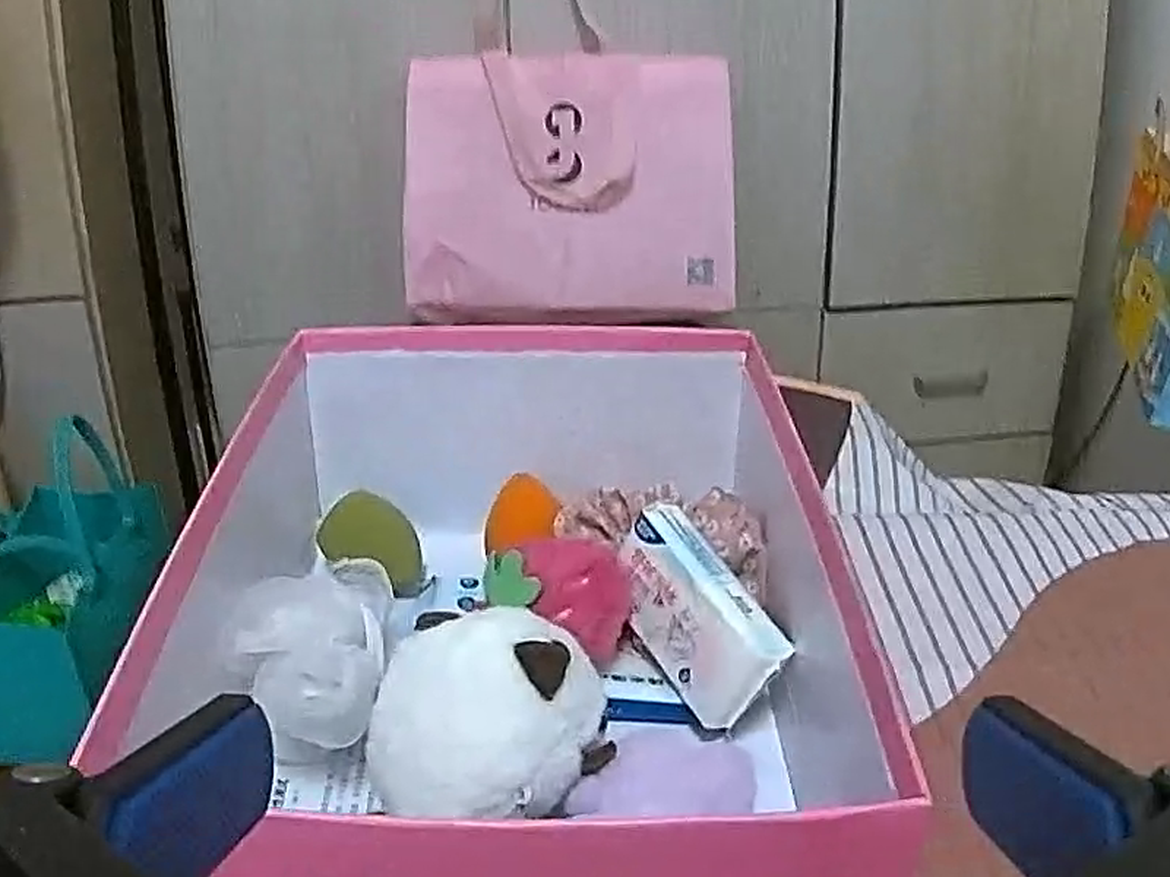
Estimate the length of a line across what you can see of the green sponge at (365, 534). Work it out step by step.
True size ≈ 5.0 cm
Edges: (324, 514), (423, 562)
Size in the image = √((423 - 324)² + (562 - 514)²) = 110 px
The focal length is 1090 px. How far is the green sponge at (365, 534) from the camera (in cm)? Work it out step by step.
Depth = focal length · true size / size in the image = 1090 · 5.0 / 110 = 49.5 cm
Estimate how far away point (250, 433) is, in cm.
40.3
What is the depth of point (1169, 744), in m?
0.399
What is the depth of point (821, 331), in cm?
127.4
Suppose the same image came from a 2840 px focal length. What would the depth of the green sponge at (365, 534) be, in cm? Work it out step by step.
Depth = focal length · true size / size in the image = 2840 · 5.0 / 110 = 129.1 cm
